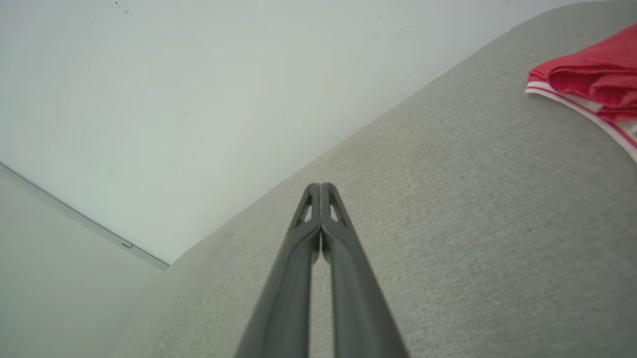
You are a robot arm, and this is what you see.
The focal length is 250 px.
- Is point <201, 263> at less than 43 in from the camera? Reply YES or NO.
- YES
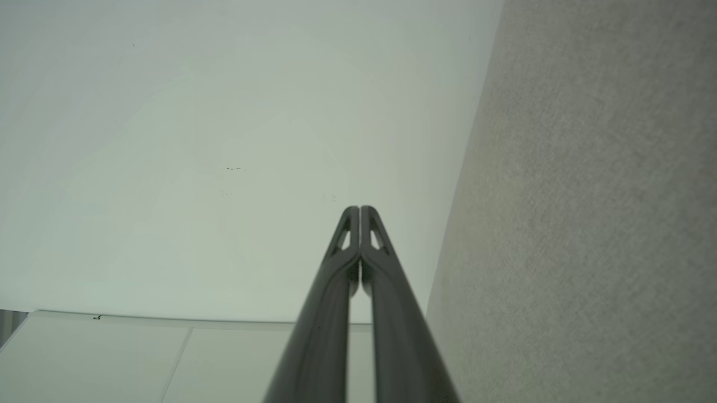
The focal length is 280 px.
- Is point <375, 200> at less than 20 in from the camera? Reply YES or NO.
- NO
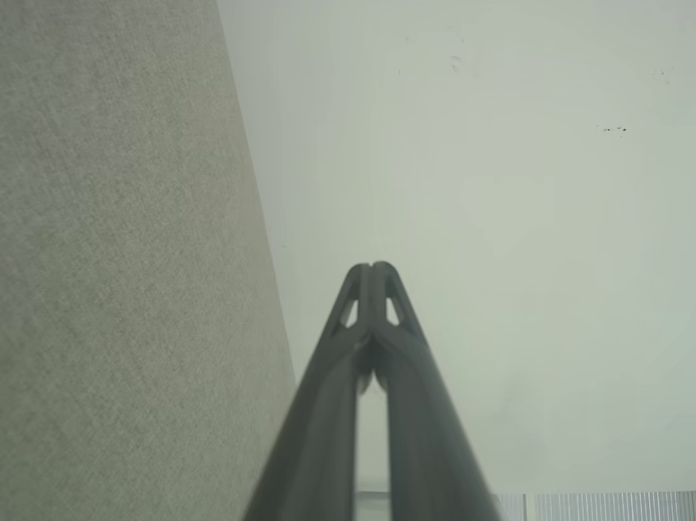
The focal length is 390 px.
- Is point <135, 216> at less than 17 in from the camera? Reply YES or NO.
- YES
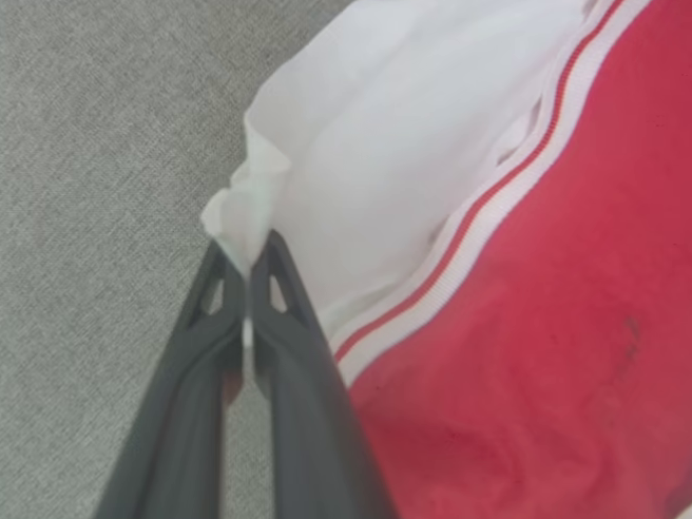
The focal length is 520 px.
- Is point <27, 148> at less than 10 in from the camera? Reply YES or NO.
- YES
